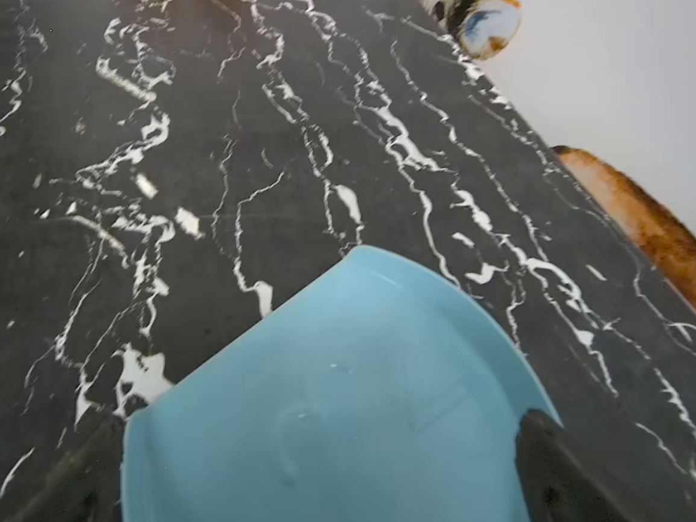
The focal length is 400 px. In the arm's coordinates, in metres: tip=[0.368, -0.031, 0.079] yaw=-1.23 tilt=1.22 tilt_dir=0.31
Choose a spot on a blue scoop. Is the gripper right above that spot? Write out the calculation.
Blue scoop: pixel (331, 440)
Going straight down, the gripper lands at: (310, 484)
Gap right in the image ≈ 0.007 m
Gap up in the image ≈ 0.013 m
Image right, in the arm's axes = (cos(yaw), sin(yaw)) = (cos(-1.23), sin(-1.23)) = (0.334, -0.942)
Image up, in the arm's axes = (-sin(yaw), cos(yaw)) = (0.942, 0.334)
Move = gap right · image right + gap up · image up = 0.007 · (0.334, -0.942) + 0.013 · (0.942, 0.334) = (0.015, -0.002) m
Target = tip + move = (0.368, -0.031) + (0.015, -0.002) = (0.383, -0.033) m
Length of the move = √(0.015² + (-0.002)²) = 0.015 m
Lined up (within 0.02 m)? 0.015 < 0.02, so yes
